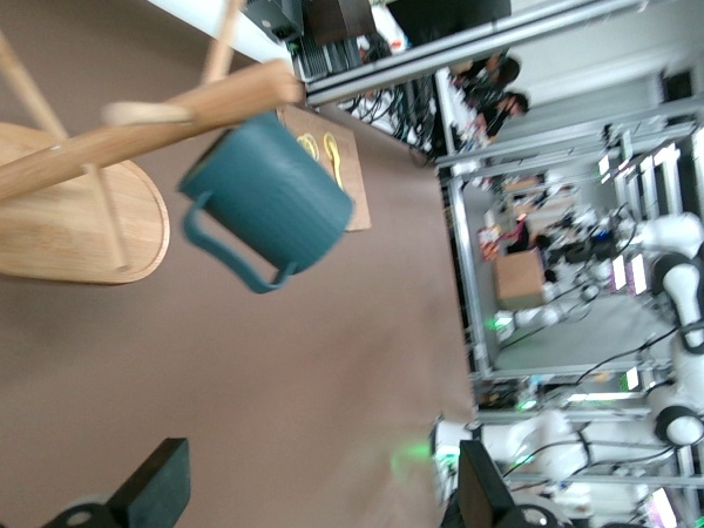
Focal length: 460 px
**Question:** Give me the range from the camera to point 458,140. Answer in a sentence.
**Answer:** The z-distance from the camera to point 458,140 is 2591 mm.

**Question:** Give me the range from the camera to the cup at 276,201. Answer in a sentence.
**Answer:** The z-distance from the camera to the cup at 276,201 is 279 mm.

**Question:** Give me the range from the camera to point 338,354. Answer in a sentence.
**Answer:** The z-distance from the camera to point 338,354 is 896 mm.

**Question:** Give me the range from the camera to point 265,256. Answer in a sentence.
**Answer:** The z-distance from the camera to point 265,256 is 305 mm.

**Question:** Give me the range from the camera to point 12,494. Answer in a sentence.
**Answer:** The z-distance from the camera to point 12,494 is 351 mm.

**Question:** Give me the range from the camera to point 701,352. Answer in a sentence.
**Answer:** The z-distance from the camera to point 701,352 is 1021 mm.

